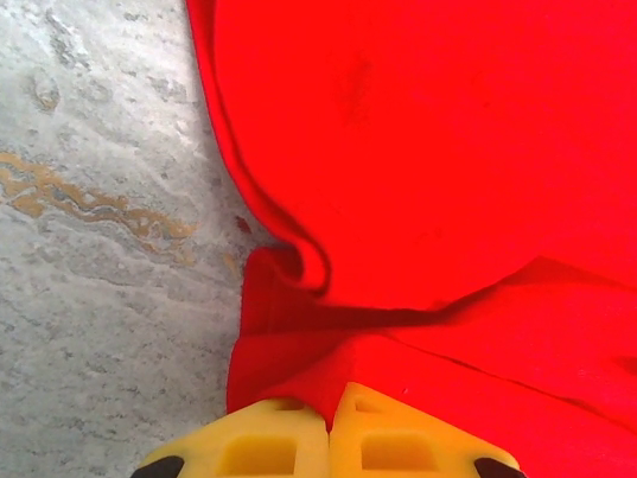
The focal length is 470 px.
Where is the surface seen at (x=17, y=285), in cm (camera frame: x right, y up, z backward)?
(-5.8, -0.9, -8.9)

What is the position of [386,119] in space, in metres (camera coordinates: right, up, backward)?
(0.017, 0.030, -0.117)

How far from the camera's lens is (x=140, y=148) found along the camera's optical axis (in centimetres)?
9.7

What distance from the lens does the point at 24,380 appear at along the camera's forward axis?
0.091m

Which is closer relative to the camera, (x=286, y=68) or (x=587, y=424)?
(x=286, y=68)

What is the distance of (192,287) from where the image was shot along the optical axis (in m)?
0.103

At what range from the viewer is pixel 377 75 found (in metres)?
0.116

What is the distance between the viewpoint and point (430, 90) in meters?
0.122

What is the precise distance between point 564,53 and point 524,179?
4.4cm

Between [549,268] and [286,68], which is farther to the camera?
[549,268]

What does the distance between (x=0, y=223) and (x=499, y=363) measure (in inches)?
5.00

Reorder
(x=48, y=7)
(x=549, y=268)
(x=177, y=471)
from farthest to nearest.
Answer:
1. (x=549, y=268)
2. (x=48, y=7)
3. (x=177, y=471)

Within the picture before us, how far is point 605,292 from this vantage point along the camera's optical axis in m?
0.140

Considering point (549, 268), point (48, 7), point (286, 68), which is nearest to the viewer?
point (48, 7)

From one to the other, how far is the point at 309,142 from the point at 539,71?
0.077 m

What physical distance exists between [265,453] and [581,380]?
11.8 cm

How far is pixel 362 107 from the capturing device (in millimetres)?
116

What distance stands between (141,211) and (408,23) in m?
0.081

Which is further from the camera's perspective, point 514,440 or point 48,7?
point 514,440

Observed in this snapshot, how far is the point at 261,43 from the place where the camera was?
0.348ft

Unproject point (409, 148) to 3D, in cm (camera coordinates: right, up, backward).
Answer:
(2.3, 2.3, -11.9)

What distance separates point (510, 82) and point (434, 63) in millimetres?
26

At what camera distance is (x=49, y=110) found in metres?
0.090
